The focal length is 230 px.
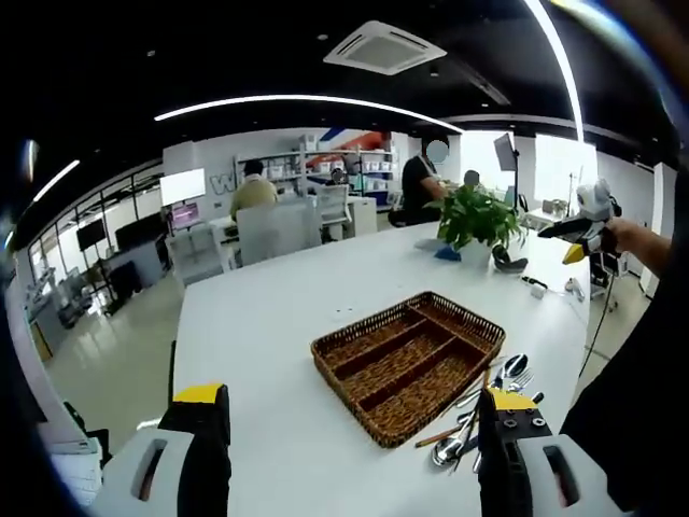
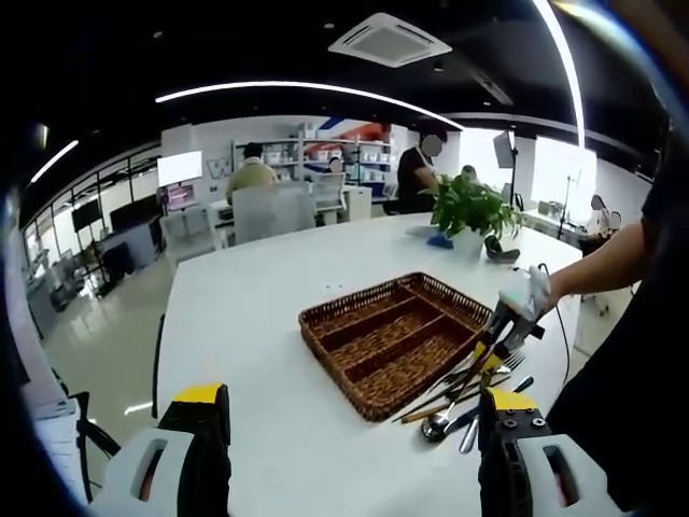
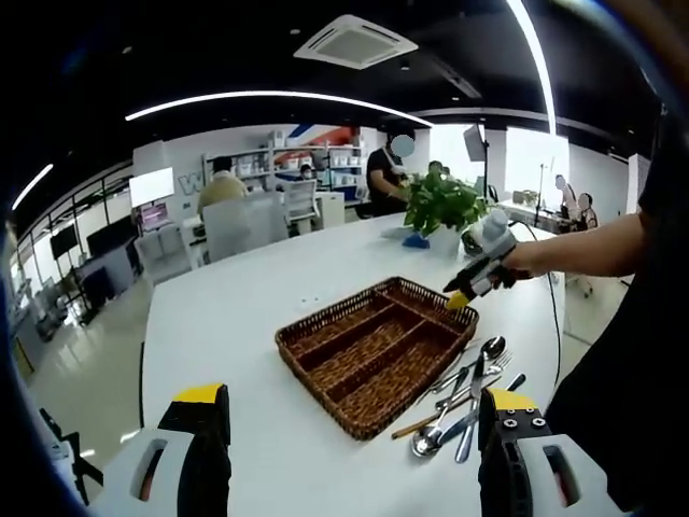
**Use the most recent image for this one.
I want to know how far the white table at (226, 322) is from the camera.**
about 0.50 m

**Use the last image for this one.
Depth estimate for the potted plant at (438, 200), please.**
about 0.76 m

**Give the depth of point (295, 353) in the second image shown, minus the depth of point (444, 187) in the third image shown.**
-0.34 m

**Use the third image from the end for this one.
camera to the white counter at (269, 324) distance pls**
about 0.57 m

